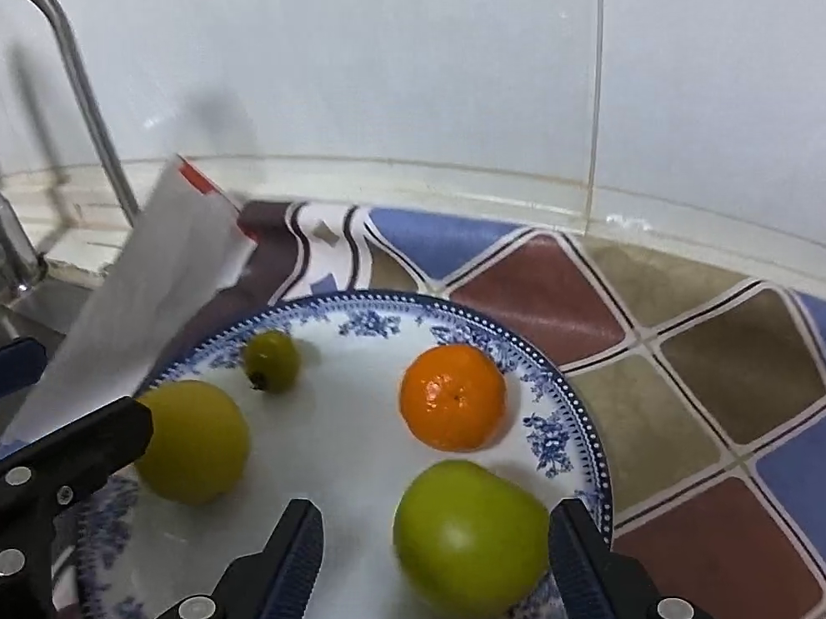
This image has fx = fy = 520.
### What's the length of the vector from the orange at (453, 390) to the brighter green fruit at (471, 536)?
6.1 centimeters

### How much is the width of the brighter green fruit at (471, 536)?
4.6 centimeters

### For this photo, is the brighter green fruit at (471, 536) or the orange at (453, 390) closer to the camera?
the brighter green fruit

